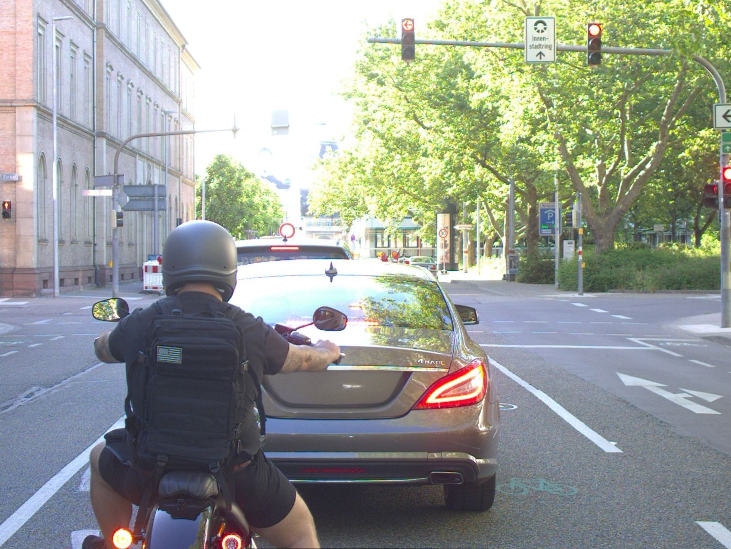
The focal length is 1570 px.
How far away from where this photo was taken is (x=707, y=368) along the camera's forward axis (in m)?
21.0

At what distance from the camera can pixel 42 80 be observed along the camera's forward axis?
4809 centimetres

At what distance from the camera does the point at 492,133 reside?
229 ft

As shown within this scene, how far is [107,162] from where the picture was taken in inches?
2368

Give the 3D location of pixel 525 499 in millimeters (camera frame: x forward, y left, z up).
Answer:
(9559, -972, -1362)

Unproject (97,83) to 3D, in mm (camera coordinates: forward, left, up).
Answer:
(57855, 9957, 7036)

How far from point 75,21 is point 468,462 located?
156 feet

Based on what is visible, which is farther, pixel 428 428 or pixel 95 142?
pixel 95 142

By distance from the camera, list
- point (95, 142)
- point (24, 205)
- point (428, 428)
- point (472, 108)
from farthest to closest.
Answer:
point (472, 108), point (95, 142), point (24, 205), point (428, 428)

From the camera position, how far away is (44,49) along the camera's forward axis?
4807cm

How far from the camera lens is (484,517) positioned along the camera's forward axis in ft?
28.7

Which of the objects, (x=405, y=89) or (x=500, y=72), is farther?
(x=405, y=89)

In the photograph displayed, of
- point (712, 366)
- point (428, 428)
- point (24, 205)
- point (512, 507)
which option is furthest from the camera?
point (24, 205)

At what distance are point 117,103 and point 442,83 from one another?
16894 mm

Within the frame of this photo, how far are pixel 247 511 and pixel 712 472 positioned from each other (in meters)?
6.42

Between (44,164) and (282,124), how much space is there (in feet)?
26.9

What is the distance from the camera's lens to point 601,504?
9430 millimetres

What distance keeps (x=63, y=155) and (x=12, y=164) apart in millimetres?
3083

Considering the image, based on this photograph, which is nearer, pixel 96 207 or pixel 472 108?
pixel 96 207

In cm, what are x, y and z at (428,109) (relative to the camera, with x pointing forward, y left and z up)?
(7532, -303, 787)

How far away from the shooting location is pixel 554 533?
848 centimetres

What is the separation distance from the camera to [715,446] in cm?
1234

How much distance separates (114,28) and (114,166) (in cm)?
534
